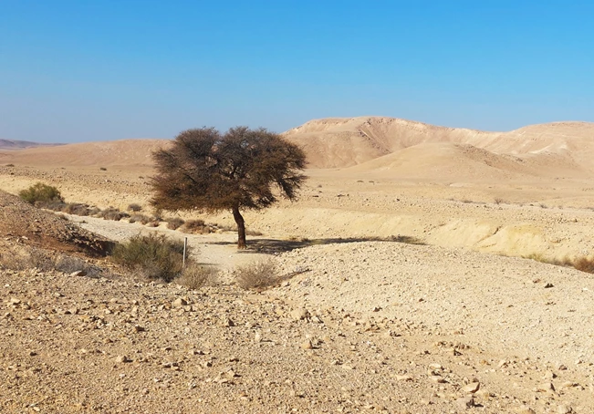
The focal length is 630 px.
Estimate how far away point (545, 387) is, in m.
8.121
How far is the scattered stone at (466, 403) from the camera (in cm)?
727.9
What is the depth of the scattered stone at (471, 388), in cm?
778.5
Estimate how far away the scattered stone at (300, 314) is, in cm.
1101.6
